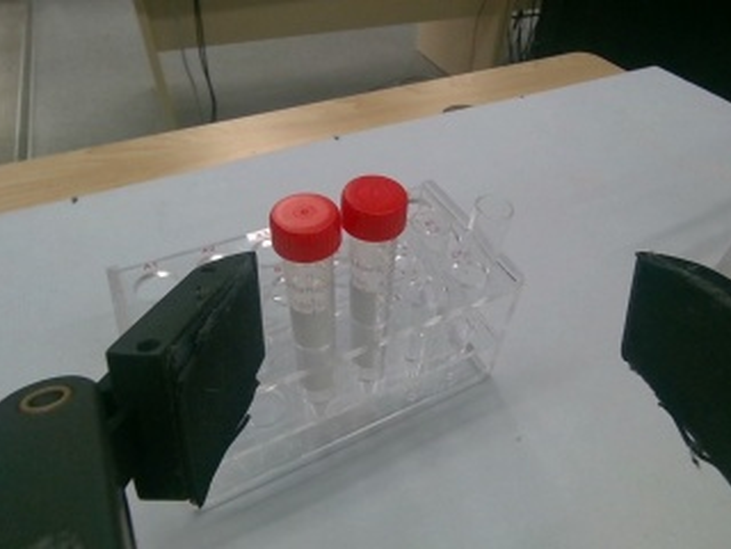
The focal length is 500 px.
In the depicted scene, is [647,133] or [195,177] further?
[647,133]

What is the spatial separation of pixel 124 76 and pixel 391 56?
112.2 centimetres

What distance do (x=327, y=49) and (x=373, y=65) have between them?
264mm

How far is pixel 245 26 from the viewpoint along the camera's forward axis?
4.615 ft

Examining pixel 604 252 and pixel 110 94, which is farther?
pixel 110 94

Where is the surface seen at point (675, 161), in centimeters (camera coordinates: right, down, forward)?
(26.4, -9.6, 40.6)

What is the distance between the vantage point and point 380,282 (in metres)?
0.174

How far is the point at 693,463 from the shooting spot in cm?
22.4

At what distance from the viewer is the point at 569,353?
0.267 meters

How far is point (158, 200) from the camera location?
35.6 centimetres

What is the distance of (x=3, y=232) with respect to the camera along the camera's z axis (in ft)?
1.080

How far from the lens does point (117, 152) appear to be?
433 millimetres

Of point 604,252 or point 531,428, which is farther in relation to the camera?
point 604,252

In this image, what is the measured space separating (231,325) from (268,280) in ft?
0.416

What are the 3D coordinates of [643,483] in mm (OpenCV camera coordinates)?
(126, 95, 217)

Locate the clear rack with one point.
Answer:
(389, 344)

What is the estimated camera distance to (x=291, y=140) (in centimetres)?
45.2

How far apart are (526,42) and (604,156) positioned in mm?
1573
